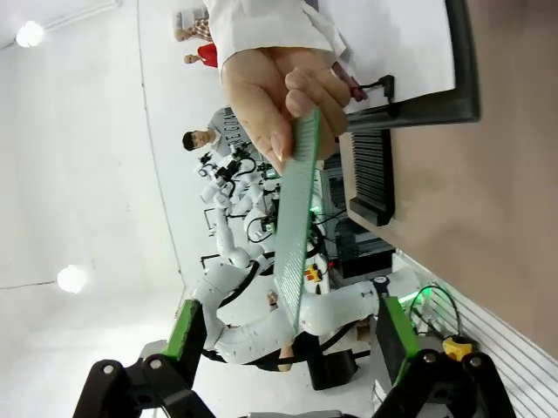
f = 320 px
Input: From where the camera is, is pixel [335, 358] the more distant one compared to pixel [34, 95]?
Output: No
Input: Guess how far pixel [362, 241] is from the lens. (Unit: m)
Output: 2.11
Input: how far is it pixel [172, 372] to pixel [335, 358]
(Unit: m)
Output: 3.20
Input: Length of the straight line joining pixel [362, 241] and pixel [441, 381]? (Unit: m)
Output: 2.10
Input: What's the z-distance of pixel [139, 124] from the camera? (Unit: m)
Output: 4.32
